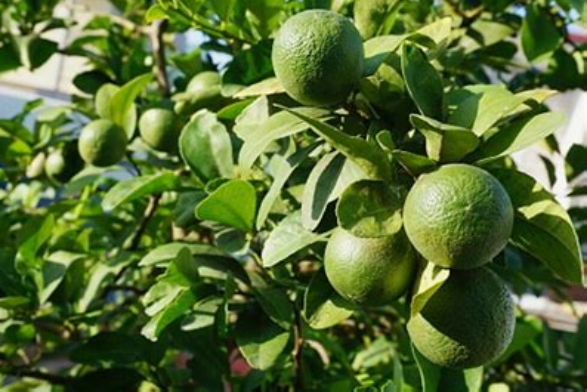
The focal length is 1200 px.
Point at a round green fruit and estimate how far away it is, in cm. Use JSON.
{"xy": [459, 216], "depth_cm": 64.4}
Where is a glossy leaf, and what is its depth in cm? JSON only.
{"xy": [352, 148], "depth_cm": 66.7}
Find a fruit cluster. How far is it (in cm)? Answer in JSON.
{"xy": [429, 215], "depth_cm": 64.7}
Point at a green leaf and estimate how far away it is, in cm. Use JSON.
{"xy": [201, 259], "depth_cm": 87.2}
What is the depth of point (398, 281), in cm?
69.1
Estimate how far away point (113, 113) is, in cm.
104.8
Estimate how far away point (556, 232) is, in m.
0.672
